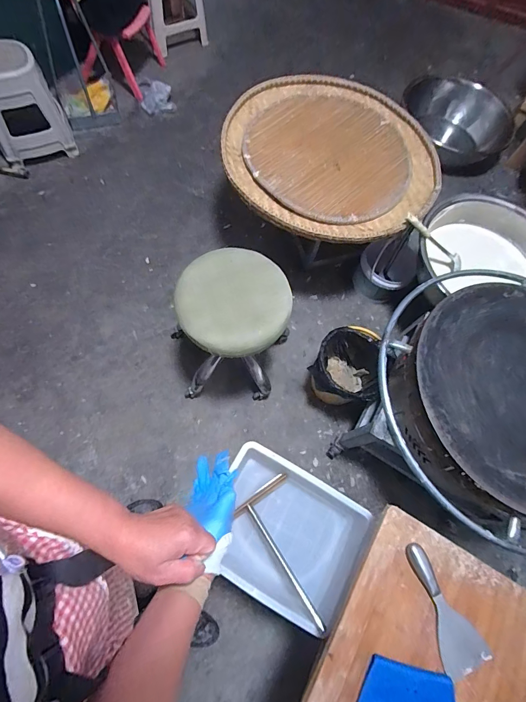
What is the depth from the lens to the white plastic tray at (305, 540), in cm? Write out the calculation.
Edges: (232, 466), (365, 546)
Physical size parallel to the image plane ~ 37.5 cm
Size in the image = sqrt((365 - 232)**2 + (546 - 466)**2) = 155 px
Focal length ~ 350 px
Depth = focal length * physical size / size in the image = 350 * 37.5 / 155 = 84.7 cm
